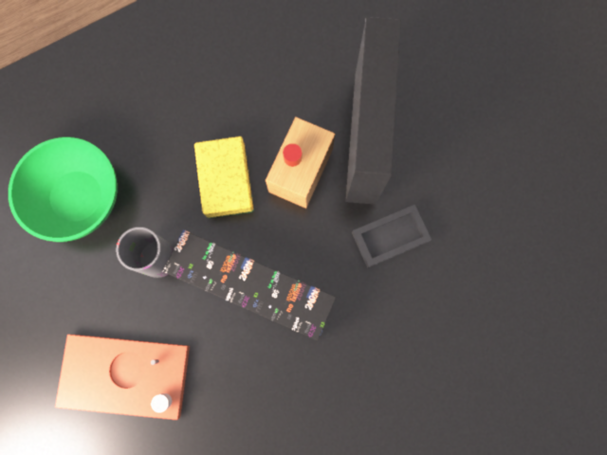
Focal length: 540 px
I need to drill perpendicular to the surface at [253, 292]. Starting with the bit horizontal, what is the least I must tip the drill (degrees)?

90°

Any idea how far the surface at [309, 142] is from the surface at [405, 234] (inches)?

6 inches

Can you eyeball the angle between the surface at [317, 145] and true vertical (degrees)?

90°

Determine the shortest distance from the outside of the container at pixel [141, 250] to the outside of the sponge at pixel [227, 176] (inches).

2 inches

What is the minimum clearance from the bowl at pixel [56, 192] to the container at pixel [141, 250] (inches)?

2 inches

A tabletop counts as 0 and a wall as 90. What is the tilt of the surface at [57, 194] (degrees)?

0°

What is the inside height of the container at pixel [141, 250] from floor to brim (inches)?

3 inches

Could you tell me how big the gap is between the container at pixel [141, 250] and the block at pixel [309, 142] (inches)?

5 inches

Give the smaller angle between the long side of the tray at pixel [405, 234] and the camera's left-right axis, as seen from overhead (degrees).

23°

